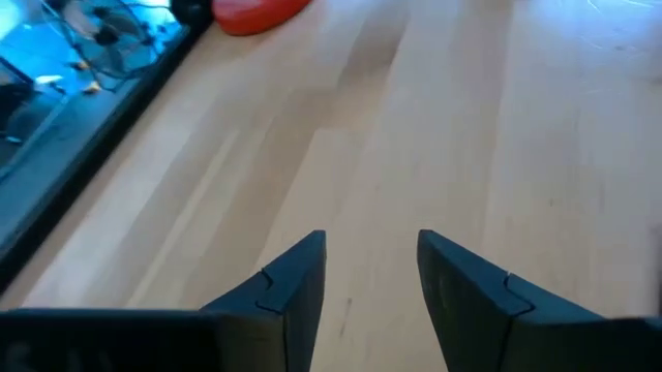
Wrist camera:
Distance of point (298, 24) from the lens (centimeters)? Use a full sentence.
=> The camera is separated from point (298, 24) by 40.3 cm.
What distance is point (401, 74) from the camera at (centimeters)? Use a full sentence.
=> Point (401, 74) has a depth from the camera of 29.9 cm.
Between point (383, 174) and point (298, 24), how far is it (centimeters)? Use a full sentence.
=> The real-world distance between point (298, 24) and point (383, 174) is approximately 25.8 cm.
